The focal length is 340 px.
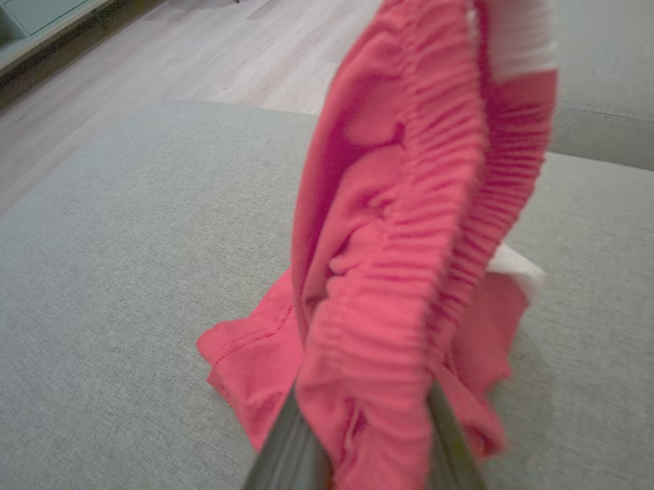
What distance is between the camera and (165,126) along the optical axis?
448 millimetres

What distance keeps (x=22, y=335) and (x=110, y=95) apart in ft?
4.72

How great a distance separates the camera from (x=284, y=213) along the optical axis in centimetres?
29.7

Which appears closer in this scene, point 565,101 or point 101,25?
point 565,101

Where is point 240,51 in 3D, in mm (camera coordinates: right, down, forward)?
(-338, -770, 1439)

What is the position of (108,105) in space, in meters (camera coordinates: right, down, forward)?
(-0.808, -0.516, 1.366)

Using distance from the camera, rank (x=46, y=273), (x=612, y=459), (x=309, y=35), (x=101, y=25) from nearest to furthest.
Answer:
(x=612, y=459)
(x=46, y=273)
(x=309, y=35)
(x=101, y=25)

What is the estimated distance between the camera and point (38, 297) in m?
0.30

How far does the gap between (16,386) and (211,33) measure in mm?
1733

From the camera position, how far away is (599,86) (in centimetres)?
37.2

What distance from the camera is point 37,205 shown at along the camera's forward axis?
15.35 inches

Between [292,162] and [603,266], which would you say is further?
[292,162]

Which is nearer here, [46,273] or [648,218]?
[648,218]

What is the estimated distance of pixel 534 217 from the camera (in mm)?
242

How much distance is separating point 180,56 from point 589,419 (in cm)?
178.6

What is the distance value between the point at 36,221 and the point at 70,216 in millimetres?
43

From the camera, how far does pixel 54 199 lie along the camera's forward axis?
0.39 meters

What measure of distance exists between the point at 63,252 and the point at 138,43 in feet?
5.86

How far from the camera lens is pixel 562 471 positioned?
0.14m

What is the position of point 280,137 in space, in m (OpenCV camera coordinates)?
(-0.049, -0.116, 0.384)

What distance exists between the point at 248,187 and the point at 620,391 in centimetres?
31.7

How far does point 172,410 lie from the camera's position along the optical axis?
8.26 inches

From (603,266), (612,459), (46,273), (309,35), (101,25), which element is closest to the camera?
(612,459)
